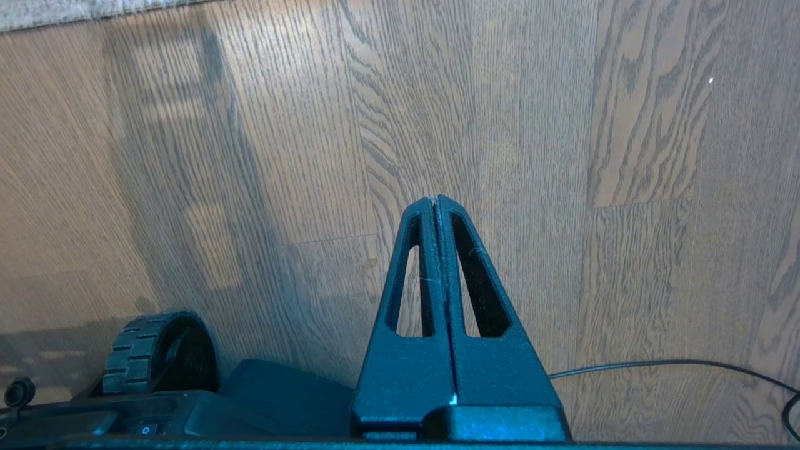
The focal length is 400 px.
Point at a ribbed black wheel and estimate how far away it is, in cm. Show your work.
Position in the image: (162, 344)
Edge pixels: (108, 354), (213, 350)
Apparent size = √((213 − 108)² + (354 − 350)²) = 105 px
Real size ≈ 12.1 cm
Depth = focal length × real size / apparent size = 400 × 12.1 / 105 = 46.1 cm
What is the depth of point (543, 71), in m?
0.414
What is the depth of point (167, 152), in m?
0.458
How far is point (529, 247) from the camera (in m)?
0.495
